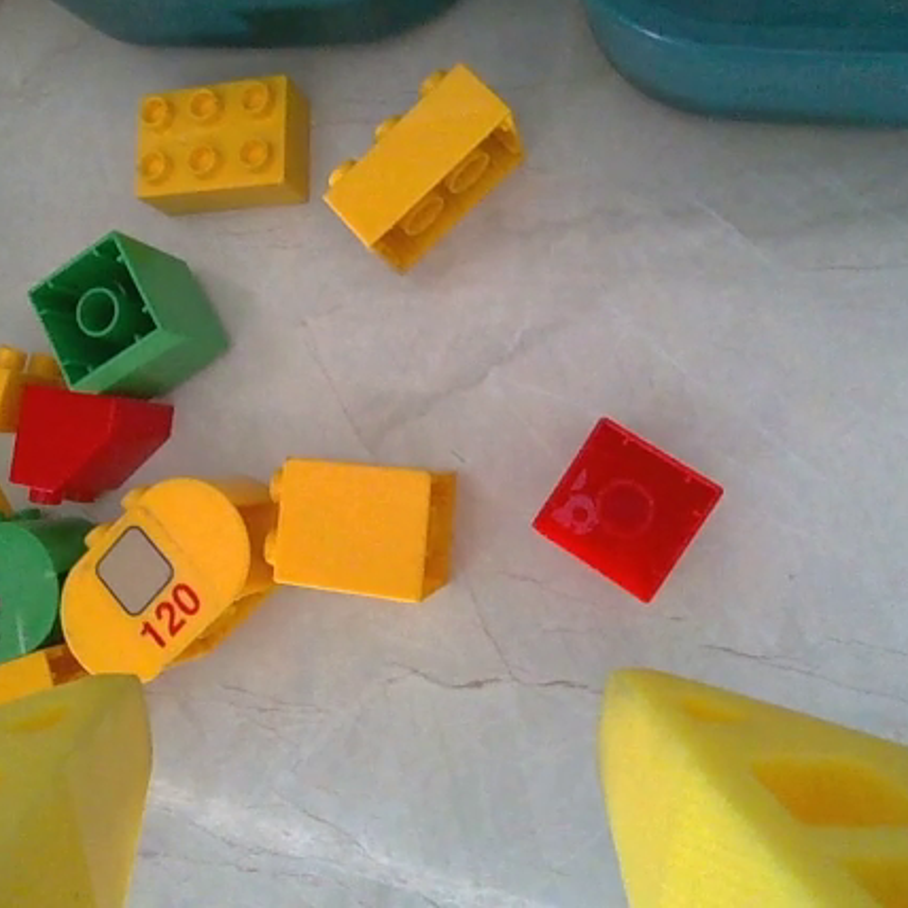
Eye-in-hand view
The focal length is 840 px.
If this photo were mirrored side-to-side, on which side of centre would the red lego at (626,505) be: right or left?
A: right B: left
B: left
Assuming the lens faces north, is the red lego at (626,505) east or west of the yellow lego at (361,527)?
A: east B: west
A: east
